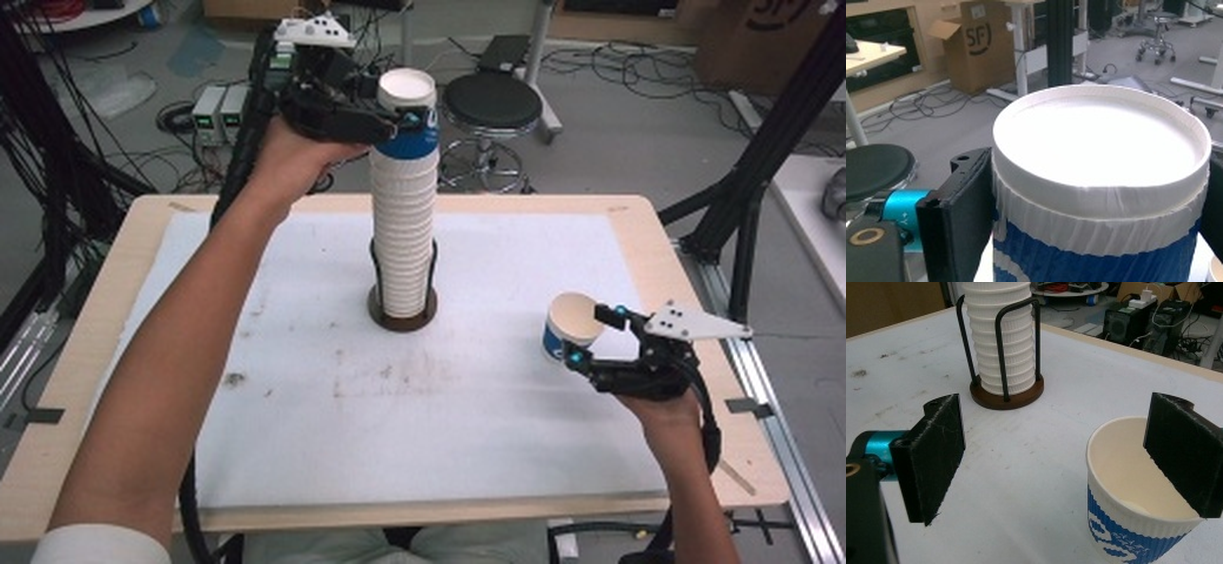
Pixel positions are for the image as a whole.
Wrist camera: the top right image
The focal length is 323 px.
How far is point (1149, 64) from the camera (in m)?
3.150
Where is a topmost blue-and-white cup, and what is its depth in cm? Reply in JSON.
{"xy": [1098, 233], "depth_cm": 7.0}
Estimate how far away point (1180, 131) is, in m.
0.093
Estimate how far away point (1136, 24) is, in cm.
397.9
